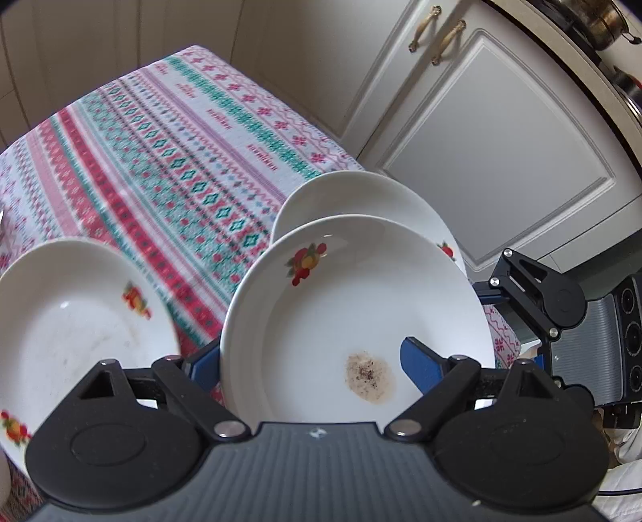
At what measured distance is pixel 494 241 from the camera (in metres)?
0.748

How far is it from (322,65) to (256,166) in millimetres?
674

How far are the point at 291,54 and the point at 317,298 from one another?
2.996 ft

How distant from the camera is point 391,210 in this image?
0.276 m

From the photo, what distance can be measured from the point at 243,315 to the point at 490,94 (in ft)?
2.291

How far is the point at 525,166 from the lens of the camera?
1.814 ft

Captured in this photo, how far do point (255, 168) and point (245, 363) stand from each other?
196mm

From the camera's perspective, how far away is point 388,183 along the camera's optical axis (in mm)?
264

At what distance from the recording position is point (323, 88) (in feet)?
2.554

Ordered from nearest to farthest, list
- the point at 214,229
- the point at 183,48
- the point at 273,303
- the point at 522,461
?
the point at 522,461
the point at 273,303
the point at 214,229
the point at 183,48

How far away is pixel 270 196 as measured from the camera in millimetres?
260

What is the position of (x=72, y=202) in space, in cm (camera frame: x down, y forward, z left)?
(-6.1, 19.5, 21.9)

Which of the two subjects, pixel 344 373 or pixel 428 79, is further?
pixel 428 79

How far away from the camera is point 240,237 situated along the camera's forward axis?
236 mm

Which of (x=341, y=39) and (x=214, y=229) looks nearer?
(x=214, y=229)

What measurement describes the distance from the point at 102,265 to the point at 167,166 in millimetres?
116

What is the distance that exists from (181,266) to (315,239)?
120 millimetres

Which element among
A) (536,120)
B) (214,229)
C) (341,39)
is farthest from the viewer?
(341,39)

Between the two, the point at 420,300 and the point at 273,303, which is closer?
the point at 273,303

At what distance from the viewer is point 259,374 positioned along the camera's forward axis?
0.136m

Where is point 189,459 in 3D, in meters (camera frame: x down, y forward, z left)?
(0.038, 0.048, 0.026)

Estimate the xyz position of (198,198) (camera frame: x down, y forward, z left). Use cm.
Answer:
(-6.2, 23.8, 10.3)

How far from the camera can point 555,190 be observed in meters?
0.529
